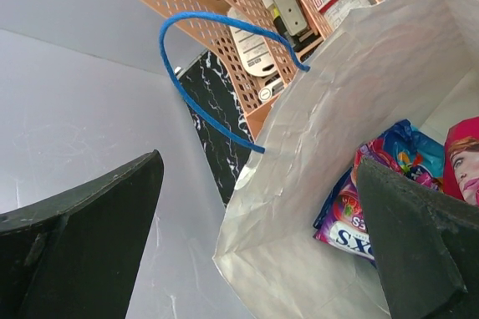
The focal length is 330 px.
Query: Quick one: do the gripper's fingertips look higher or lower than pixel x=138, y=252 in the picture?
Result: higher
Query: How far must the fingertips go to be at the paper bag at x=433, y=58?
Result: 258 millimetres
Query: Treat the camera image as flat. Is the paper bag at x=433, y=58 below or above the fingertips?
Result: above
